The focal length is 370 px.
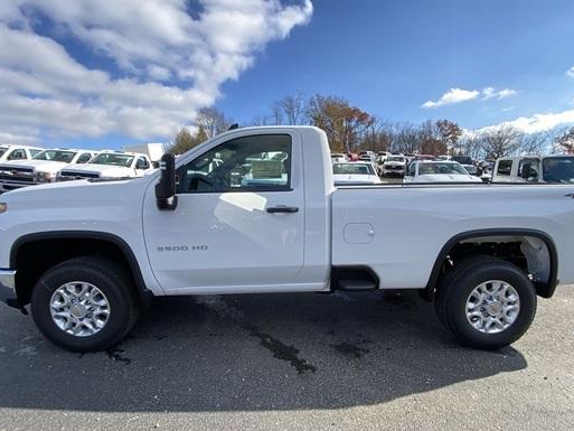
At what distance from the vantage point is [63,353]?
3398 mm

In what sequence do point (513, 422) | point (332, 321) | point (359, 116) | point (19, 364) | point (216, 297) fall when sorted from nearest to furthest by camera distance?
point (513, 422) → point (19, 364) → point (332, 321) → point (216, 297) → point (359, 116)

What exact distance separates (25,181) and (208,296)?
10672 mm

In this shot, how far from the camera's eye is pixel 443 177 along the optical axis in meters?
12.1

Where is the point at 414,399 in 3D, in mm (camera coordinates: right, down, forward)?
(943, 1353, 2719)

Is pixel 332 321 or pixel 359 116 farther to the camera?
pixel 359 116

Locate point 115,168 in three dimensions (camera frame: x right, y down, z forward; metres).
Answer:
(-5.87, -1.62, 12.88)

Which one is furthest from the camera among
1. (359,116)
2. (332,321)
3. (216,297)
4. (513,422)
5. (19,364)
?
(359,116)

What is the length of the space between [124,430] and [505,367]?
2.98m

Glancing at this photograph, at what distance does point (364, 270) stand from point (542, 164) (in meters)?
8.80

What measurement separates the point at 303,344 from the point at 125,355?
160cm

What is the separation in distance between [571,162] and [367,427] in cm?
988

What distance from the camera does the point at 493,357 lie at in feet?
10.6

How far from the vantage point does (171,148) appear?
199 ft

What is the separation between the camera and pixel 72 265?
3299 mm

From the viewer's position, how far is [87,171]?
1186 cm

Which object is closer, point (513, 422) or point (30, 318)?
point (513, 422)

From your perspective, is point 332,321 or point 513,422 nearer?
point 513,422

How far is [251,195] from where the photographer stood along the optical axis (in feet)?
10.4

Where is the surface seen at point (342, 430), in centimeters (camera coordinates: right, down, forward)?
(37, 141, 243)

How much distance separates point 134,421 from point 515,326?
3.19 metres

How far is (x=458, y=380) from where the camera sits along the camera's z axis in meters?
2.93

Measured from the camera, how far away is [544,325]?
389 cm
